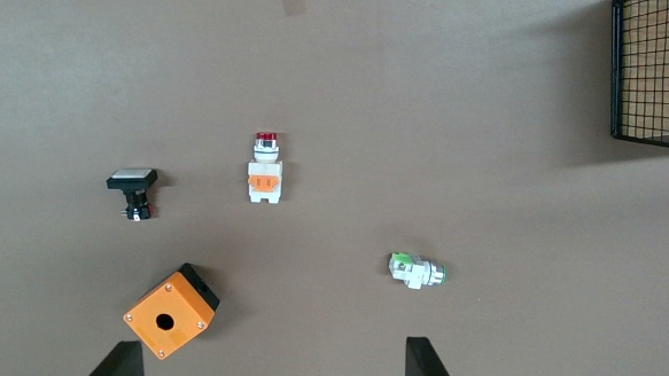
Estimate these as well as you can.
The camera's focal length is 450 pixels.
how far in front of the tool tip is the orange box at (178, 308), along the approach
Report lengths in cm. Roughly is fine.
About 34 cm.
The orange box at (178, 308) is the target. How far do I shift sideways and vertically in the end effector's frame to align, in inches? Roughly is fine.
Left: 5 in and down: 5 in.
